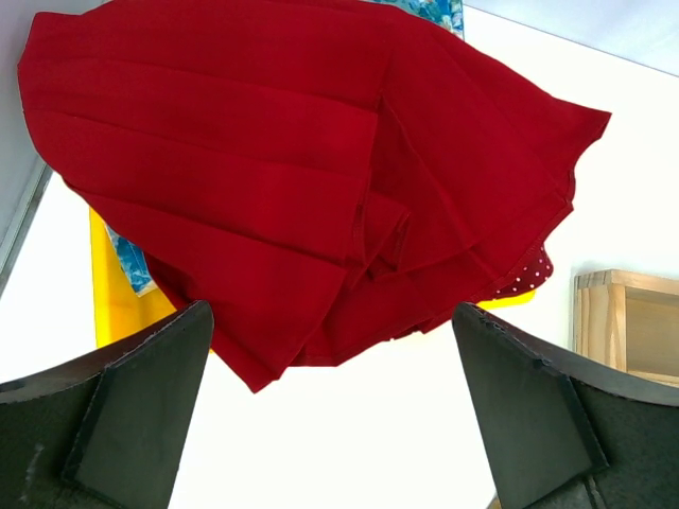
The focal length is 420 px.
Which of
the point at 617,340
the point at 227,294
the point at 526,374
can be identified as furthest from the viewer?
the point at 617,340

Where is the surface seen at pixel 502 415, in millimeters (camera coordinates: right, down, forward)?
(43, 42, 109)

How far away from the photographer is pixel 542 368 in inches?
3.46

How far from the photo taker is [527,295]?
1.218 feet

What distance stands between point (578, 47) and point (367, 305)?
18.15 inches

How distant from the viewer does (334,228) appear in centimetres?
30.5

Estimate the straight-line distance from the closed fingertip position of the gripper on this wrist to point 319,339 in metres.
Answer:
0.17

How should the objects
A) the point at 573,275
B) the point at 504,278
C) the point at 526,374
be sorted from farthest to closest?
the point at 573,275, the point at 504,278, the point at 526,374

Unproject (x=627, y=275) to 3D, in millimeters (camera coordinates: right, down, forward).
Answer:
(294, 17, 420)

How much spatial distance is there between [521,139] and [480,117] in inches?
1.63

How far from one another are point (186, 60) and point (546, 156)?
12.17 inches

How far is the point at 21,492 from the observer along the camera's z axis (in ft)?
0.21

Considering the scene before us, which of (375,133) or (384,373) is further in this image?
(384,373)

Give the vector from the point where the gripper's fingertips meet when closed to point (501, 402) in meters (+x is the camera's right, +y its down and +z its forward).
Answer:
(0.045, 0.019, -0.040)

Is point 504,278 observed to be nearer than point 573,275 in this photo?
Yes

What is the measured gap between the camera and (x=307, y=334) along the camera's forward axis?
0.971ft

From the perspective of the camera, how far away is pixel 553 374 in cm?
8.4

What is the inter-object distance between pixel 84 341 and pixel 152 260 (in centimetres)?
11.8

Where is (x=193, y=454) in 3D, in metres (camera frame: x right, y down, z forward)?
(-0.128, 0.170, 0.356)

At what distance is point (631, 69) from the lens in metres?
0.53

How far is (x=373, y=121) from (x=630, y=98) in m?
0.41

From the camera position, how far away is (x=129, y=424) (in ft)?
0.30

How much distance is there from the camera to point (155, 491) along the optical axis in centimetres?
10.3

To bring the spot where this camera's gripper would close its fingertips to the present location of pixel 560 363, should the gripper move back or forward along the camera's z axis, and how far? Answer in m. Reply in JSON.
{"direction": "back", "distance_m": 0.059}

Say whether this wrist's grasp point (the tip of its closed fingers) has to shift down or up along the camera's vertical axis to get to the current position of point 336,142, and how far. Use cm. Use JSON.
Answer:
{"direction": "up", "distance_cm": 10.8}

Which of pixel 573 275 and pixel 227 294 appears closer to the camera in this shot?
pixel 227 294

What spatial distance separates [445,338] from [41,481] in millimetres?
384
